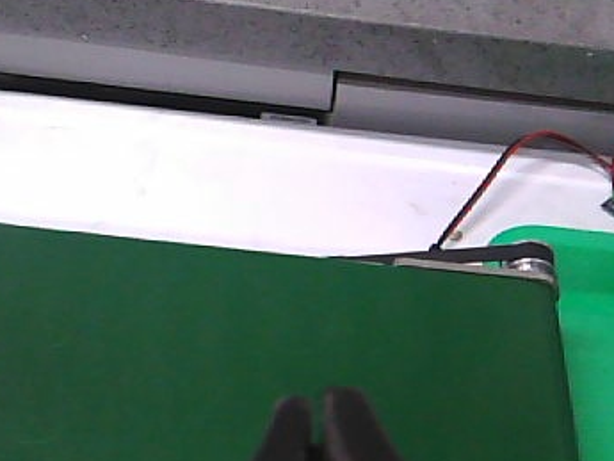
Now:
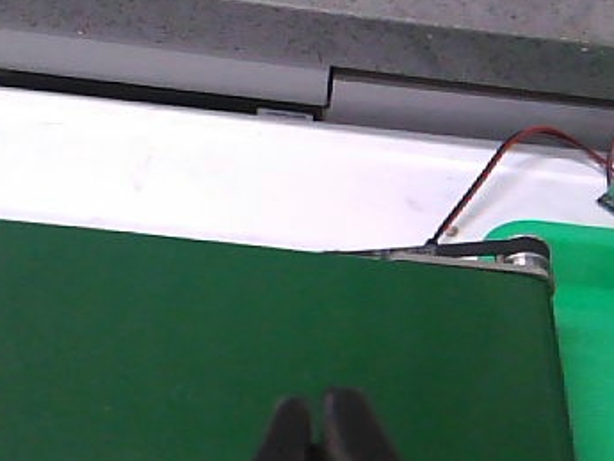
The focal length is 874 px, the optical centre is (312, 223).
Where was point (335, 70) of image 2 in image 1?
[339, 74]
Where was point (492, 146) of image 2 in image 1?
[496, 151]
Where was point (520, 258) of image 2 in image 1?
[525, 264]
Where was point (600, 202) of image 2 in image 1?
[605, 206]
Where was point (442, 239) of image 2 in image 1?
[446, 244]
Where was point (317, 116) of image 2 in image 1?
[321, 120]
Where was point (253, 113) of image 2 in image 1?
[257, 117]
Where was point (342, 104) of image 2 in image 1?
[346, 108]
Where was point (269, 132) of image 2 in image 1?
[272, 137]
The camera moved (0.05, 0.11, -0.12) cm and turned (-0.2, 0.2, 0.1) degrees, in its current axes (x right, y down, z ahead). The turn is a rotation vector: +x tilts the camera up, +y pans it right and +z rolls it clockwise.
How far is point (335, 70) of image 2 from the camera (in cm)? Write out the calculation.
Same point in image 1: (339, 74)
Lens distortion: small
With the camera's turn undone = (339, 74) rotated by (0.2, -0.2, -0.1) degrees = (336, 71)
Disparity in x = 336 - 335 = 1 px, too small to triangulate
Estimated depth ≈ 57.4 cm
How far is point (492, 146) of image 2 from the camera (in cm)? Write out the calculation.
Same point in image 1: (496, 151)
Lens distortion: small
With the camera's turn undone = (496, 151) rotated by (0.2, -0.2, -0.1) degrees = (493, 148)
Disparity in y = 148 - 146 = 2 px, too small to triangulate
Estimated depth ≈ 59.3 cm
